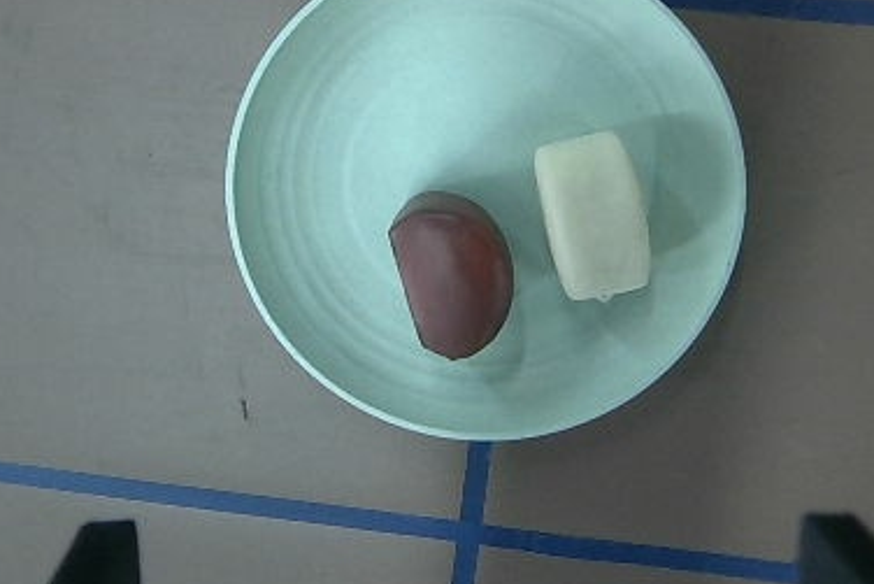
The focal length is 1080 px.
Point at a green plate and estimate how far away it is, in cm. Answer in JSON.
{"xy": [456, 54], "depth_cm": 42.9}
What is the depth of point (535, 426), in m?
0.430
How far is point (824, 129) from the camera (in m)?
0.424
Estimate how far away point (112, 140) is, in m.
0.451
